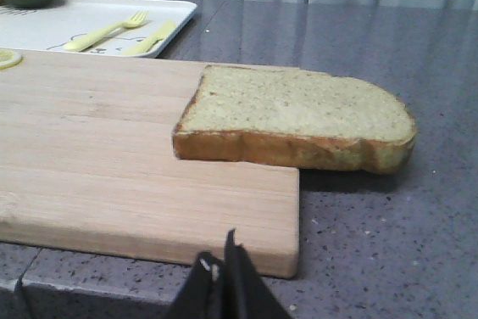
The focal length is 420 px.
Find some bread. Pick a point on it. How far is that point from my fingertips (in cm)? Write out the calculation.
Where the fingertips would meet: at (224, 282), depth ≈ 11.7 cm
Bread: at (287, 117), depth ≈ 25.5 cm
Forward = object depth − fingertip depth = 25.5 − 11.7 = 13.8 cm
Right of the fingertips ≈ 4.2 cm
Down from the fingertips ≈ -6.2 cm
Distance = √(forward² + right² + down²) = √(13.8² + 4.2² + (-6.2)²) = 15.7 cm
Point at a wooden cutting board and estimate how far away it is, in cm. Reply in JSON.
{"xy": [61, 160], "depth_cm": 24.3}
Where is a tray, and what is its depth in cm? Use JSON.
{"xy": [2, 25], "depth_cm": 54.2}
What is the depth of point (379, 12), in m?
0.65
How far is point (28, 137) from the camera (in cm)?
26.7
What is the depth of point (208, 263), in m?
0.10
